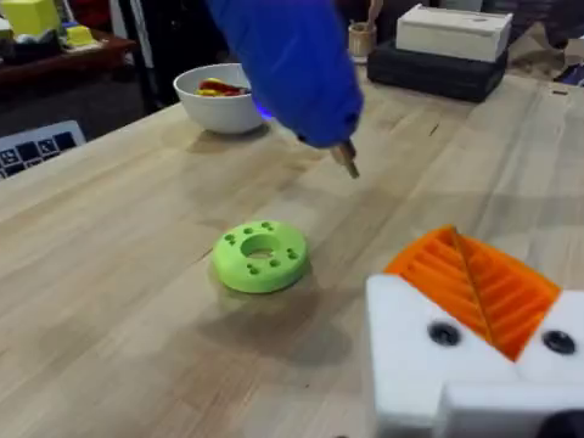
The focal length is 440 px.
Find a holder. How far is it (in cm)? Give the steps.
Pixel: (260, 256)
Opposite edges: (212, 257), (307, 257)
Size in pixels = 307 - 212 = 95 px
Actual size ~ 8.7 cm
Distance = focal length * actual size / size in pixels = 440 * 8.7 / 95 = 40.3 cm
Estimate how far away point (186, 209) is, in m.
0.501
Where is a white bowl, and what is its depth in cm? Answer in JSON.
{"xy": [220, 102], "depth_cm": 58.7}
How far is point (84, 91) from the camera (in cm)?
321.8
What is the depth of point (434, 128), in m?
0.691
